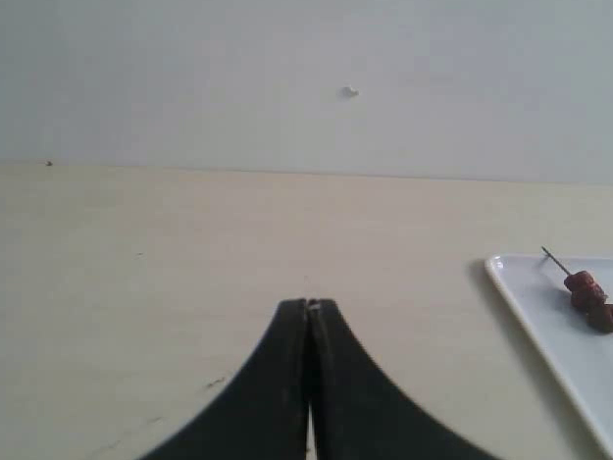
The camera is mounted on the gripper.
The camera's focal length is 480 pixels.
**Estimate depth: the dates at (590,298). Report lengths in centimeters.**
Approx. 47.9 cm.

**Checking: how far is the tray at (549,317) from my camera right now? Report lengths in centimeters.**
Approx. 48.0 cm.

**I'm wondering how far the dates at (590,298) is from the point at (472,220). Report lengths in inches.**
Approx. 7.2 in.

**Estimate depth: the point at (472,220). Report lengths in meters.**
Approx. 0.633 m.

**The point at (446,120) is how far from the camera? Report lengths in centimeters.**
Approx. 66.9 cm.

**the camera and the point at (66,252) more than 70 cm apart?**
No.

